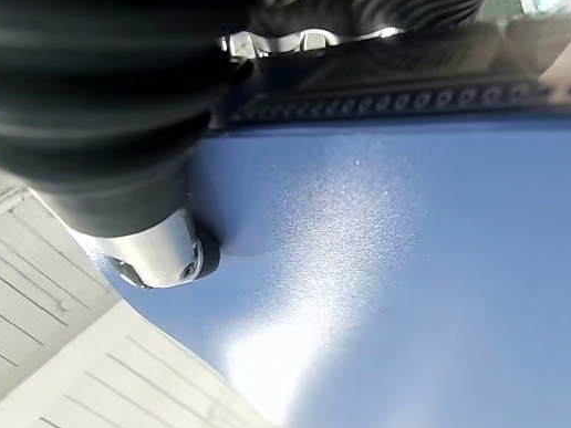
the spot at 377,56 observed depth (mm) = 83
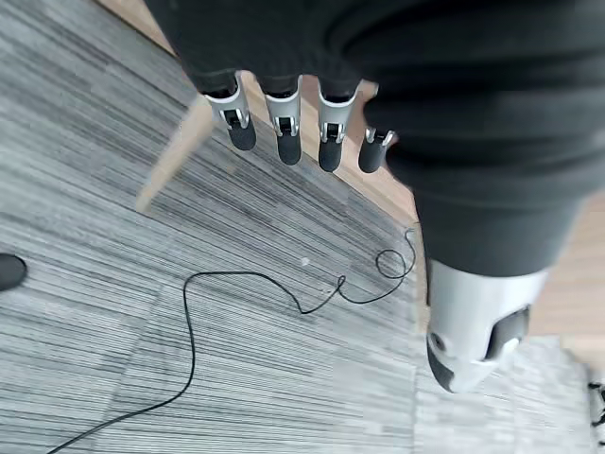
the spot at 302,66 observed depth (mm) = 76
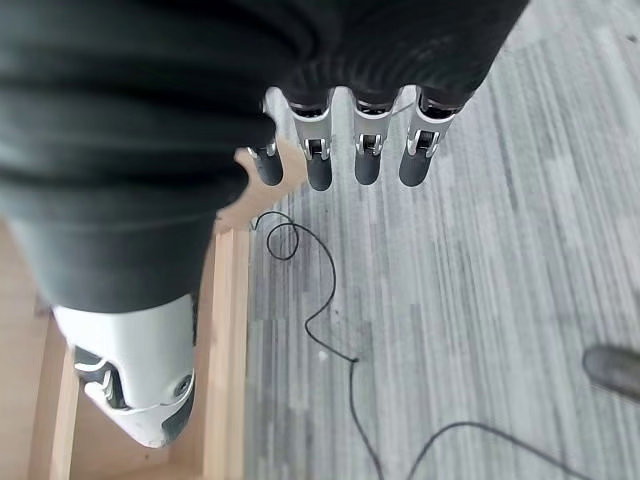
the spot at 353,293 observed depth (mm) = 820
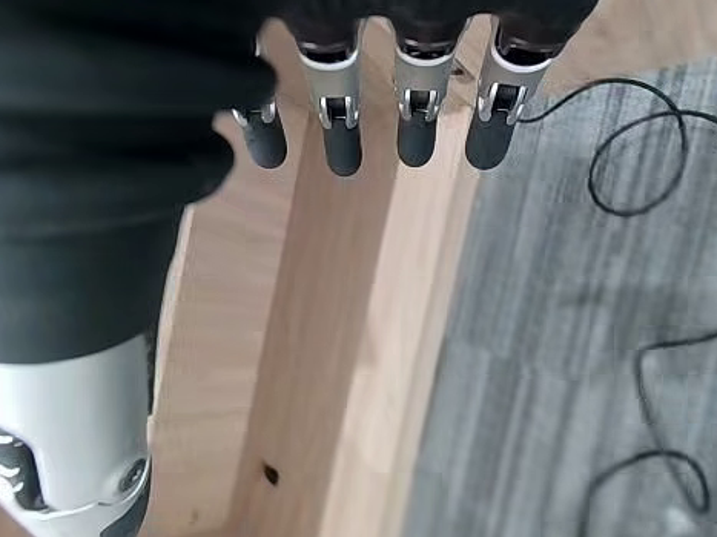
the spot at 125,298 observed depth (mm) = 60
